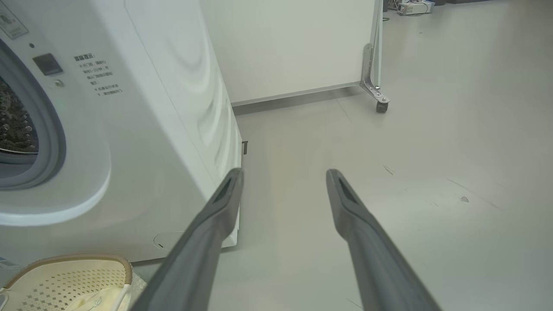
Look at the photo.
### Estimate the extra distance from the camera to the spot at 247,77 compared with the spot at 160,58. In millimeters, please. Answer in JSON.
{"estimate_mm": 624}

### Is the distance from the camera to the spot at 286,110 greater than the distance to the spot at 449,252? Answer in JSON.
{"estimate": true}

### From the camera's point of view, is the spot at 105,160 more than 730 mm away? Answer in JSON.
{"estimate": false}

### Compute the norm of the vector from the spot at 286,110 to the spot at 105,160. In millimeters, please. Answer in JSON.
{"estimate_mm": 823}

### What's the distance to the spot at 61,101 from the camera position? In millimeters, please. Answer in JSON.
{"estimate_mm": 251}

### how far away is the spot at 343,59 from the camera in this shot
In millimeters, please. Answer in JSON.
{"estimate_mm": 929}

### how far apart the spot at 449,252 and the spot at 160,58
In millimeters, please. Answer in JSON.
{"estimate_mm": 672}

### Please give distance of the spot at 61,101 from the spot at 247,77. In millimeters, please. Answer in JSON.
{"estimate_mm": 727}

